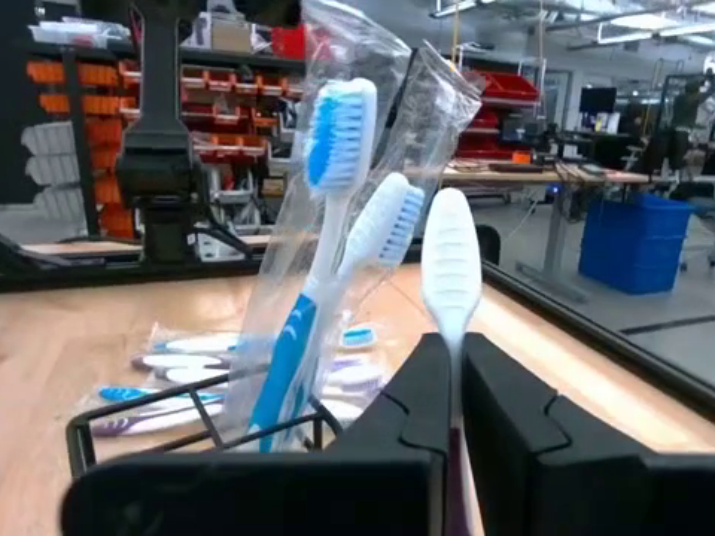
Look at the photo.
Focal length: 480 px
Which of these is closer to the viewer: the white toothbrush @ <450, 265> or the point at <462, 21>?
the white toothbrush @ <450, 265>
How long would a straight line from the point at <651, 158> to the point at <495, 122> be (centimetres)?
174.6 cm
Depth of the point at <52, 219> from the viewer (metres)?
2.447 m
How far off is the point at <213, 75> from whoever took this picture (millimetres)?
2007 mm
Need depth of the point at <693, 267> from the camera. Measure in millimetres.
3457 mm
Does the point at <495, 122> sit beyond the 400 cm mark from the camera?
yes
